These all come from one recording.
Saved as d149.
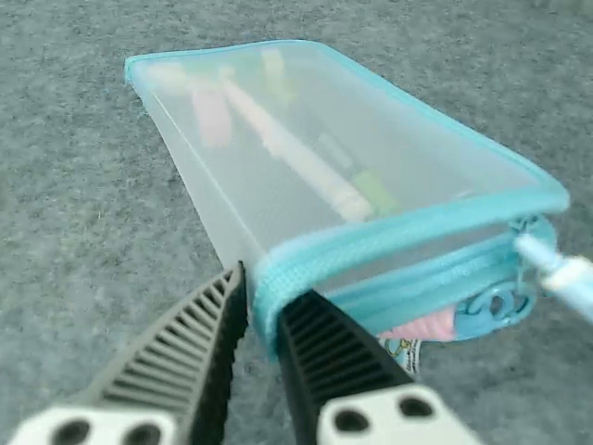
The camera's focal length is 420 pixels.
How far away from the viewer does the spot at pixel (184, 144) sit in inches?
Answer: roughly 7.4 in
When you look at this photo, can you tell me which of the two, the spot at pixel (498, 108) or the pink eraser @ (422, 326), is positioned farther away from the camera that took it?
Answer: the spot at pixel (498, 108)
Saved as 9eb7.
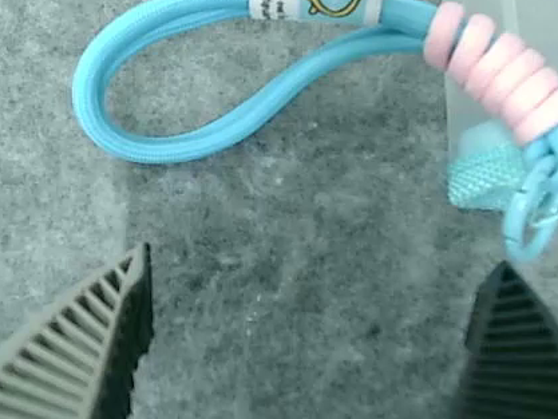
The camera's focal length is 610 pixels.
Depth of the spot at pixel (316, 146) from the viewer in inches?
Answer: roughly 5.5 in
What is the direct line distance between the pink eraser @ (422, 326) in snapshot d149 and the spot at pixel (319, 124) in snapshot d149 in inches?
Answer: roughly 4.3 in
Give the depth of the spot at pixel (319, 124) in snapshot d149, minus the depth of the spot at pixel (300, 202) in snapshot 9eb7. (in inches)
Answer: 2.7 in
